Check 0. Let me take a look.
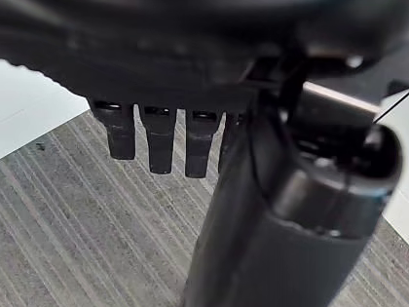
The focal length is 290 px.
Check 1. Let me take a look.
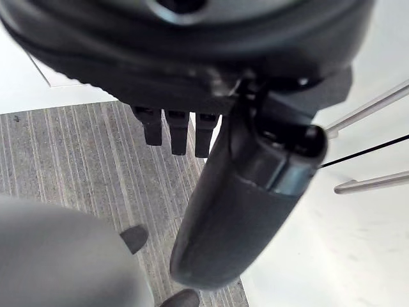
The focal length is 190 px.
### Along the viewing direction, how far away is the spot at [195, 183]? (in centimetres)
66.7 centimetres

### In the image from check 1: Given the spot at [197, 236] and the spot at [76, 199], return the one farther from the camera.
the spot at [76, 199]

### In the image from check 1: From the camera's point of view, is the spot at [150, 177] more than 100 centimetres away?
nope

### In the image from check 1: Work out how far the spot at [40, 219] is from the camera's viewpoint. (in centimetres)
12.7 centimetres

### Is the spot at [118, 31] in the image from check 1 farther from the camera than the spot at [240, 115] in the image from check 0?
nope

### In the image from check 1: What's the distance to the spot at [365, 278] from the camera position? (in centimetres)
19.8 centimetres

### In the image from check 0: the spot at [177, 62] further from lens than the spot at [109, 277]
nope

